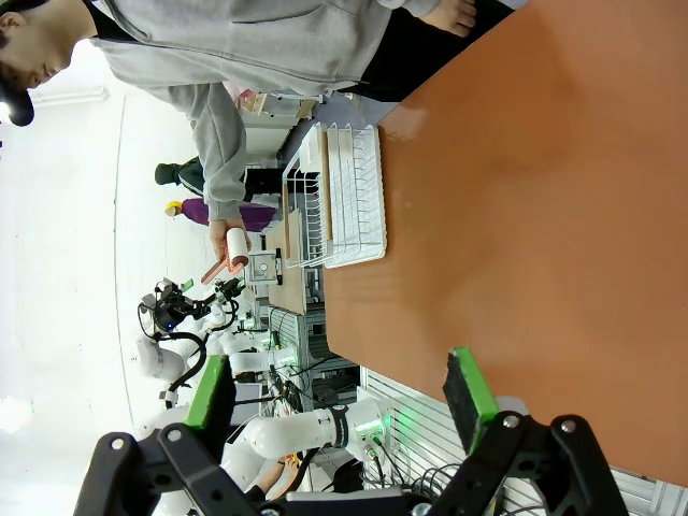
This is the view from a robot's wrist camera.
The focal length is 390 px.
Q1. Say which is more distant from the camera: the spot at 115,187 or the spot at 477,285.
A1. The spot at 115,187.

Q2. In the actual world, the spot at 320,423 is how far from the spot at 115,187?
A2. 325.9 centimeters.

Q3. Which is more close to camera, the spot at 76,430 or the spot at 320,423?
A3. The spot at 320,423.

